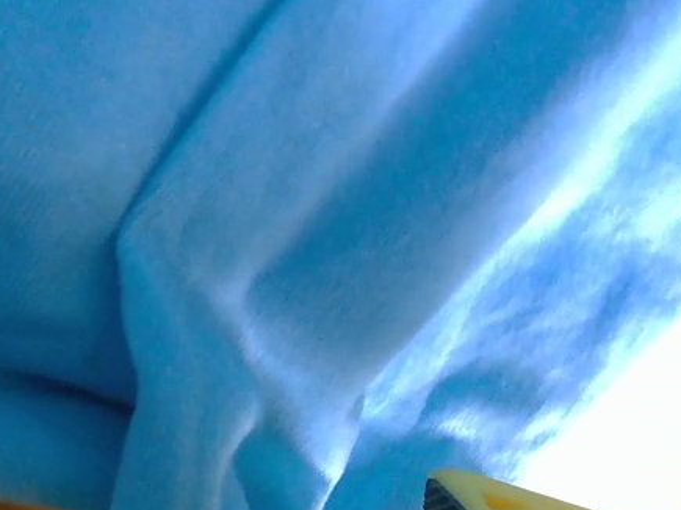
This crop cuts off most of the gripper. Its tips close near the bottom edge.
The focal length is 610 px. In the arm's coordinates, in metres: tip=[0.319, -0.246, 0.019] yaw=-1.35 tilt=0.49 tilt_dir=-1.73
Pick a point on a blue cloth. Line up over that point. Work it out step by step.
Blue cloth: pixel (198, 221)
Going straight down, the gripper lands at: (260, 478)
Offset right in the image ≈ -0.004 m
Offset up in the image ≈ 0.044 m
Image right, in the arm's axes = (cos(yaw), sin(yaw)) = (cos(-1.35), sin(-1.35)) = (0.219, -0.976)
Image up, in the arm's axes = (-sin(yaw), cos(yaw)) = (0.976, 0.219)
Move = offset right × image right + offset up × image up = -0.004 × (0.219, -0.976) + 0.044 × (0.976, 0.219) = (0.042, 0.014) m
Goal = tip + move = (0.319, -0.246) + (0.042, 0.014) = (0.361, -0.232) m
Distance to move = √(0.042² + 0.014²) = 0.044 m
Already lined up (within 0.02 m)? 0.044 ≥ 0.02, so no
